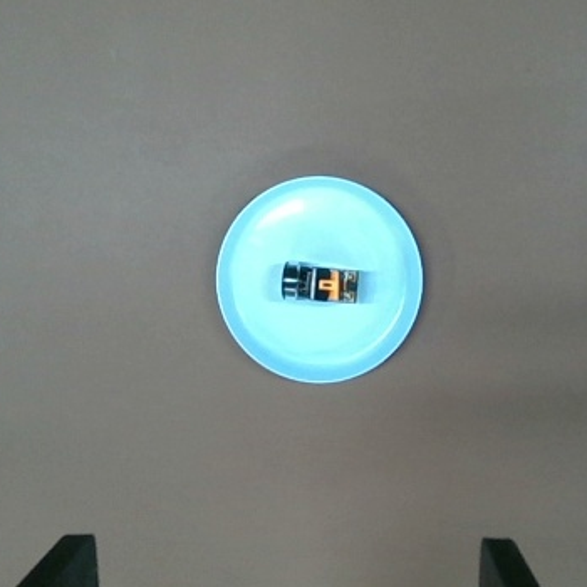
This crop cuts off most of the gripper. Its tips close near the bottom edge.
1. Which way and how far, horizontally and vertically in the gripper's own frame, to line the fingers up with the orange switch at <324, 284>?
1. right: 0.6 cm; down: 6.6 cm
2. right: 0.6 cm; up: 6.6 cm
2. right: 0.6 cm; up: 6.6 cm
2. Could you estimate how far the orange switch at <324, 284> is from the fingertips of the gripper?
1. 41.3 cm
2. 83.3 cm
1. 41.3 cm
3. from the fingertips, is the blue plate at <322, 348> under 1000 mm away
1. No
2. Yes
2. Yes
